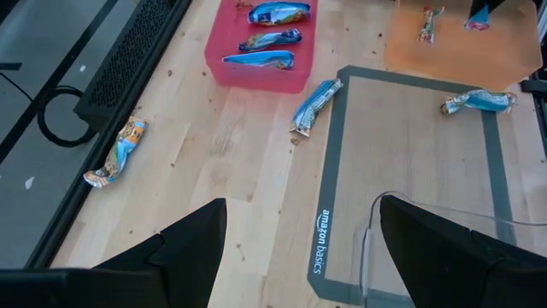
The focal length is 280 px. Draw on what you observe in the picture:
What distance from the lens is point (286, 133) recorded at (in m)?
0.482

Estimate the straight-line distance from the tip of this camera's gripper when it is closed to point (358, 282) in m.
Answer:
0.331

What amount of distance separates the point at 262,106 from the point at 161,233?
0.445 meters

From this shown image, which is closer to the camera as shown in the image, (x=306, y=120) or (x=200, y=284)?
(x=200, y=284)

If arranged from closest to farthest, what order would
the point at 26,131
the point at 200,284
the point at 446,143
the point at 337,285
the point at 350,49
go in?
the point at 200,284
the point at 337,285
the point at 446,143
the point at 350,49
the point at 26,131

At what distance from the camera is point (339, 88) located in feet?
1.718

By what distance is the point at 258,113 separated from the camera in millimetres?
499

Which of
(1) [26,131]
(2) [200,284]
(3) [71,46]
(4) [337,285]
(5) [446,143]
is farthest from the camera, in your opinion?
(3) [71,46]

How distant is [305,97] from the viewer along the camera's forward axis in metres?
0.515

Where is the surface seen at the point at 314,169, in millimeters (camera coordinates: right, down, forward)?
(63, 21, 453)

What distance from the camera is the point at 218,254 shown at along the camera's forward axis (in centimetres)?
9.5

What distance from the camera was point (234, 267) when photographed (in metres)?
0.389

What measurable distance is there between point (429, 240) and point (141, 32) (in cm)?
112.0

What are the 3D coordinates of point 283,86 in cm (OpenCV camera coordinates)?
(1.4, -12.6, 50.0)

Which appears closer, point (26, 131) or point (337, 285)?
point (337, 285)

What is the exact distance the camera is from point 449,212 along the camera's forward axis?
16.74 inches

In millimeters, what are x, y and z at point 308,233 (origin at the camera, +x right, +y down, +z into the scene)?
(48, 113, 411)

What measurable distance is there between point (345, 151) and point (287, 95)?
0.150 meters

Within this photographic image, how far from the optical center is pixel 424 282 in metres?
0.079

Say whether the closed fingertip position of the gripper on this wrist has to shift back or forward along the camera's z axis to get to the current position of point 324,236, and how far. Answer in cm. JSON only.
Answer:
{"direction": "forward", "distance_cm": 29.9}

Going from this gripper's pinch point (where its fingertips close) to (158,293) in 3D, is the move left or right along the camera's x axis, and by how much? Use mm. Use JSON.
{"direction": "left", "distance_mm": 35}

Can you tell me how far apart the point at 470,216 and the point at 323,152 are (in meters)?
0.245

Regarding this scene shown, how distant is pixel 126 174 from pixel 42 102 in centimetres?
115.0

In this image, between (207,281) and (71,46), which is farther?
(71,46)

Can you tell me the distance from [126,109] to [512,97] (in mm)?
685

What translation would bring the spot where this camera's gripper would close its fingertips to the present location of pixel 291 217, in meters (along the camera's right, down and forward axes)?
(0.014, 0.073, 0.310)

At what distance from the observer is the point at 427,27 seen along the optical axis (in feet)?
1.871
